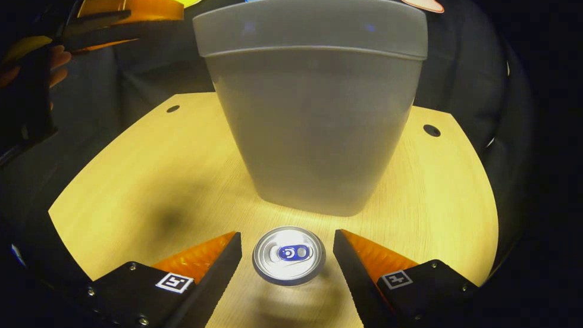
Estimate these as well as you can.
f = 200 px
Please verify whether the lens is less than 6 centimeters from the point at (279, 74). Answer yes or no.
No
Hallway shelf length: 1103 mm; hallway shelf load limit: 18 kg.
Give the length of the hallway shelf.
1103 mm
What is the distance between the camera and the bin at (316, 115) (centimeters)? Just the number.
15.4
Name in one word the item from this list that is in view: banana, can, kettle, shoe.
Can
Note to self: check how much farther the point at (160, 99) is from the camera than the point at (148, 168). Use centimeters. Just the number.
40.9
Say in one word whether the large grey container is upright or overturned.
Upright
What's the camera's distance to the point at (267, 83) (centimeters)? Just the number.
14.1
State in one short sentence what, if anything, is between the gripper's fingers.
A drink can with a silver top is between the fingers.
